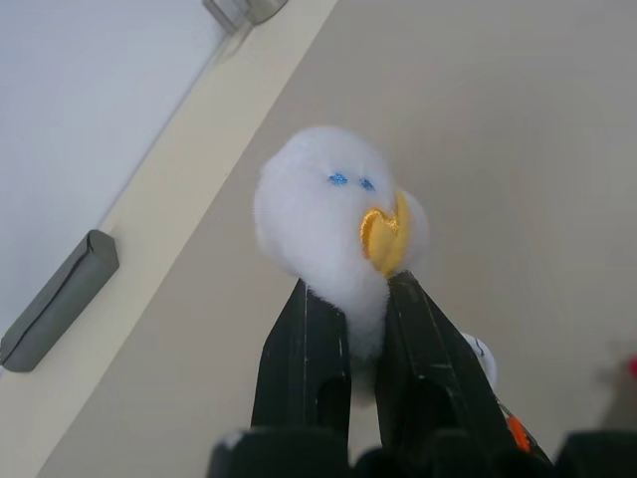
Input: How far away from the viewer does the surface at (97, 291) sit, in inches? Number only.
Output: 18.0
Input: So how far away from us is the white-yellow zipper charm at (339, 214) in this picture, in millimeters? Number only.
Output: 72
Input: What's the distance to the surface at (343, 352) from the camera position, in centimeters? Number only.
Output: 6.1
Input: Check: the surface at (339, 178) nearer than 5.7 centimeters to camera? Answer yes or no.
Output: no
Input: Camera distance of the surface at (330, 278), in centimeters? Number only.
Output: 6.9
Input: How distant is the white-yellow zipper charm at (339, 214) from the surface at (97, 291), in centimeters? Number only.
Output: 47.0
